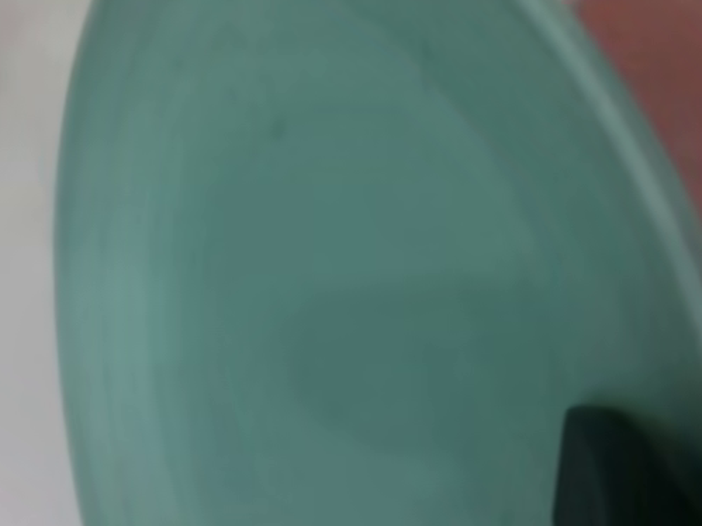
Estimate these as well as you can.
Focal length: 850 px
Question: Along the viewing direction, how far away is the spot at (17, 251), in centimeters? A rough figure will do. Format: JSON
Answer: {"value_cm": 35}

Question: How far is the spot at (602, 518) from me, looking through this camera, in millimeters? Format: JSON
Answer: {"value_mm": 97}

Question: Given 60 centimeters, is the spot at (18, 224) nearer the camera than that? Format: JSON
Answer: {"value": true}

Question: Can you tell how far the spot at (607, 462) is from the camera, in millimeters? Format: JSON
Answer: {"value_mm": 109}

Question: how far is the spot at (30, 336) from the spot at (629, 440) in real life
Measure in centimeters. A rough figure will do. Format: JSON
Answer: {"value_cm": 29}

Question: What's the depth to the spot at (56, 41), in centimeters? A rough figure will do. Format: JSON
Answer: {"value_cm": 36}

